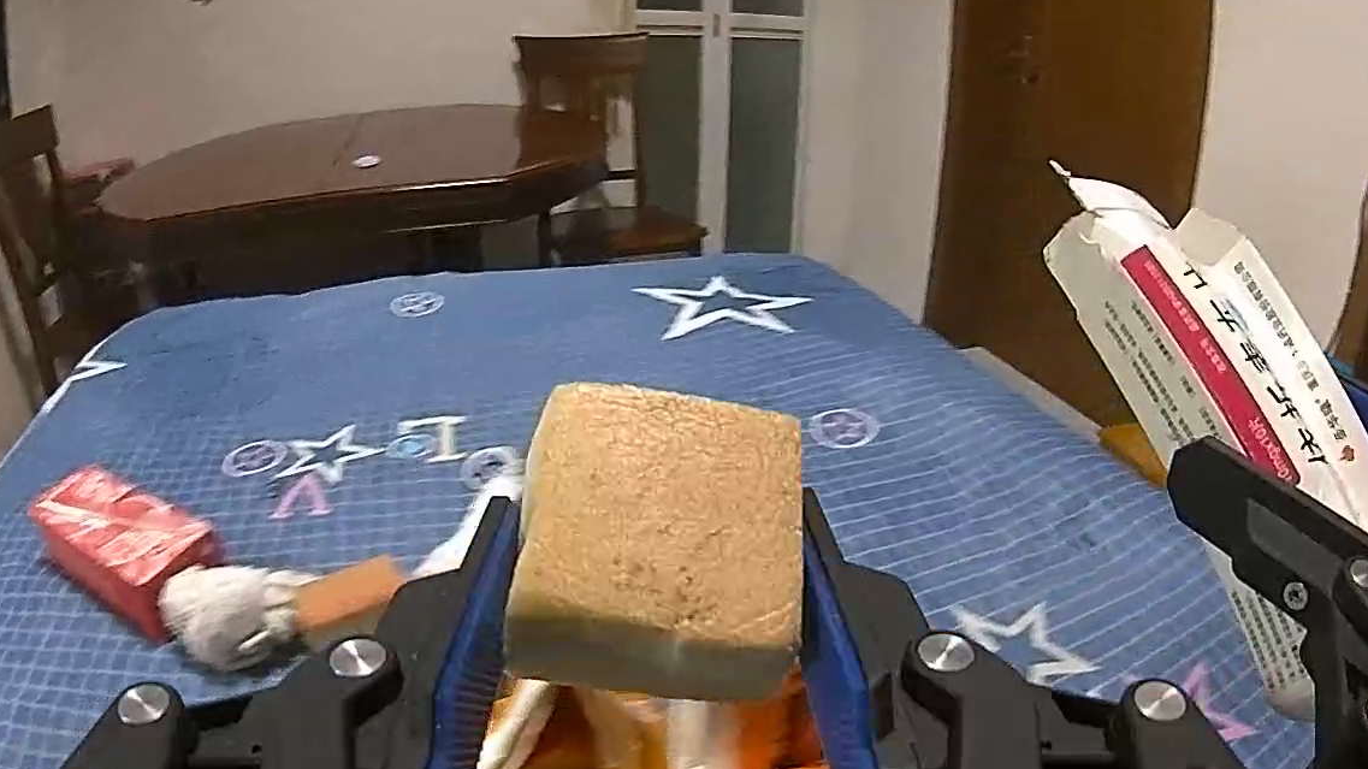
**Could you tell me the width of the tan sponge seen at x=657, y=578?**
3.8 cm

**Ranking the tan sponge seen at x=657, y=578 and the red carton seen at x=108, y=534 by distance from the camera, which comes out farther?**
the red carton

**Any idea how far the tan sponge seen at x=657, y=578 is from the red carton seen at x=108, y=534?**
33.3 cm

